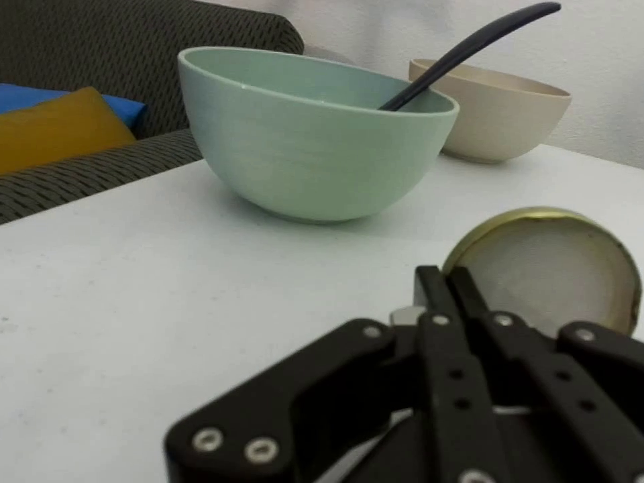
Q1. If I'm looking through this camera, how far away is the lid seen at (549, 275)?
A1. It's 0.18 m away.

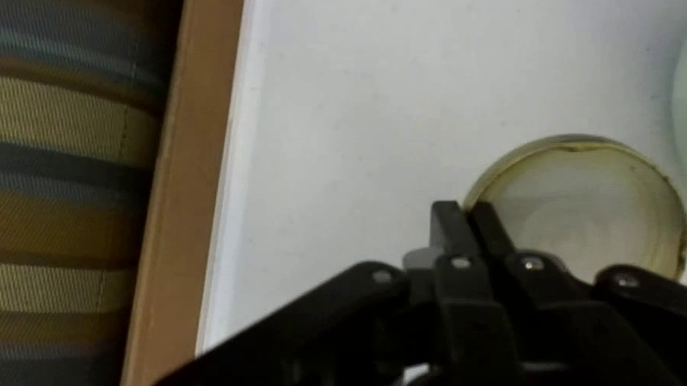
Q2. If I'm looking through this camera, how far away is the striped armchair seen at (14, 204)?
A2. It's 0.22 m away.

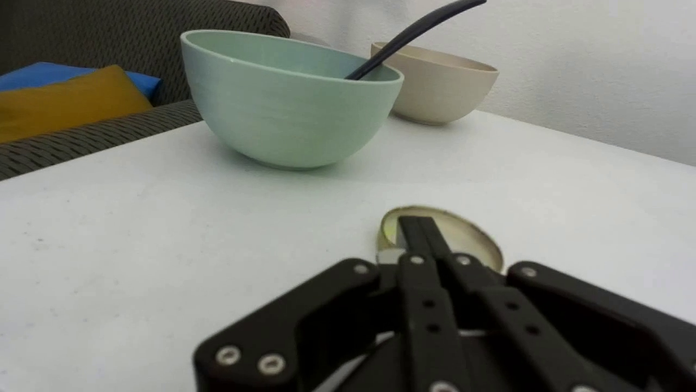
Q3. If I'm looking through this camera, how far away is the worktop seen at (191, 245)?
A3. It's 0.18 m away.

